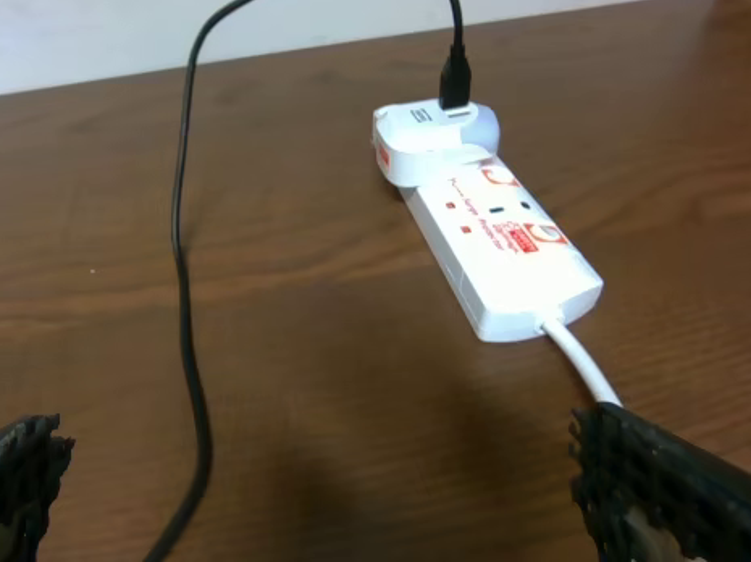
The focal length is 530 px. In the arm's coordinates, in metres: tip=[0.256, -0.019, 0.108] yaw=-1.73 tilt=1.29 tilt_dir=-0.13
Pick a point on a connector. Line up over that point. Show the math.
Connector: at (456, 79)
Spot straight below the gripper: below the picture
Offset right in the picture ≈ 0.081 m
Offset up in the picture ≈ 0.247 m
Picture right, in the arm's axes = (cos(yaw), sin(yaw)) = (cos(-1.73), sin(-1.73)) = (-0.159, -0.987)
Picture up, in the arm's axes = (-sin(yaw), cos(yaw)) = (0.987, -0.159)
Move = offset right × picture right + offset up × picture up = 0.081 × (-0.159, -0.987) + 0.247 × (0.987, -0.159) = (0.231, -0.119) m
Target = tip + move = (0.256, -0.019) + (0.231, -0.119) = (0.487, -0.138) m
Length of the move = √(0.231² + (-0.119)²) = 0.260 m
Already lined up (within 0.02 m)? 0.260 ≥ 0.02, so no
